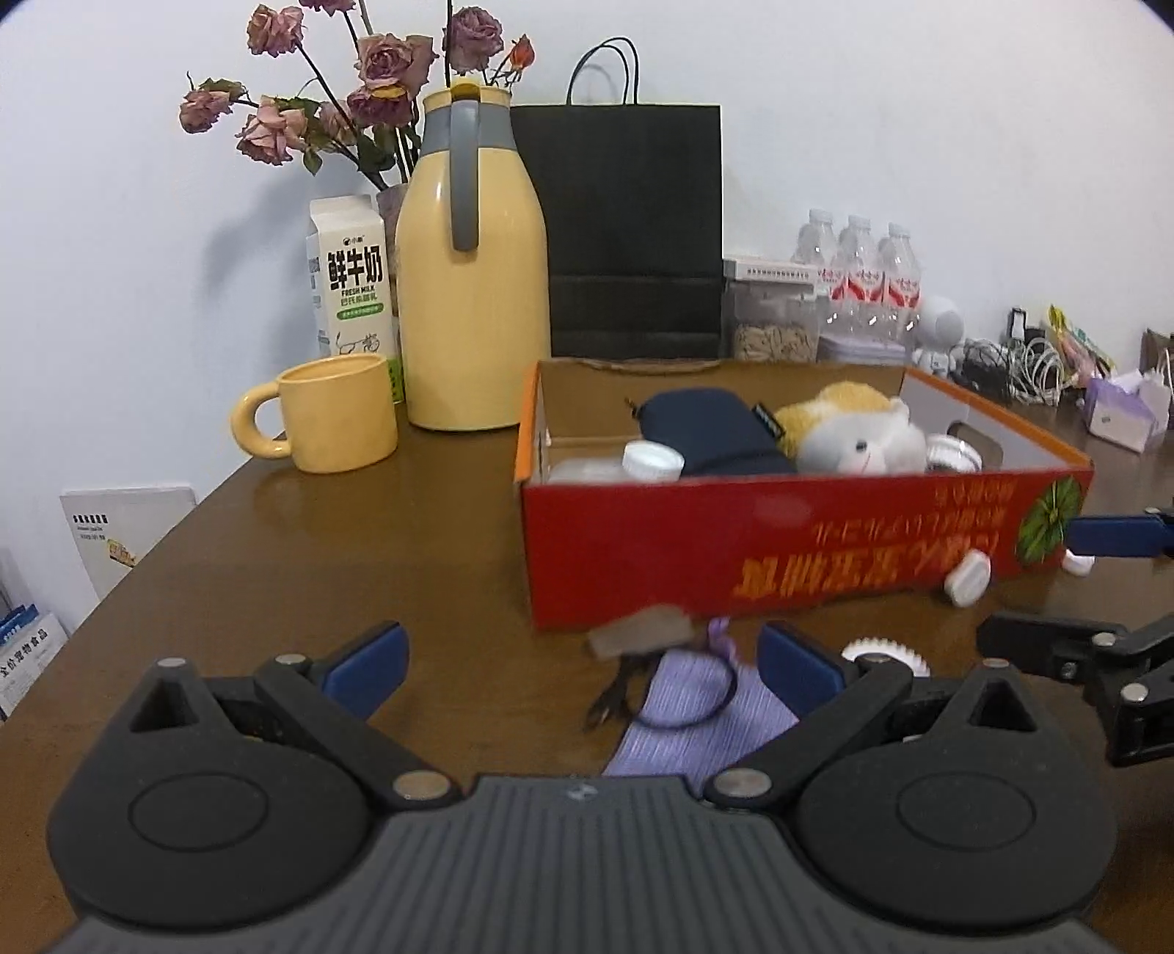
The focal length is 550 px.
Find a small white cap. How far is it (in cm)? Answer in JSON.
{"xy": [650, 461], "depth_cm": 25.8}
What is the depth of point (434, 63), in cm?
41.9
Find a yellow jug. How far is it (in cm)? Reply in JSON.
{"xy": [470, 233], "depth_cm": 38.2}
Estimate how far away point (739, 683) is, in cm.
18.5
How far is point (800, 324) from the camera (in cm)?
56.5
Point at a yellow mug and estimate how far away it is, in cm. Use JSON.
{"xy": [336, 402], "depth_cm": 37.6}
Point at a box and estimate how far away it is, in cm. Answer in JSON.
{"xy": [743, 544], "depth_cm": 21.1}
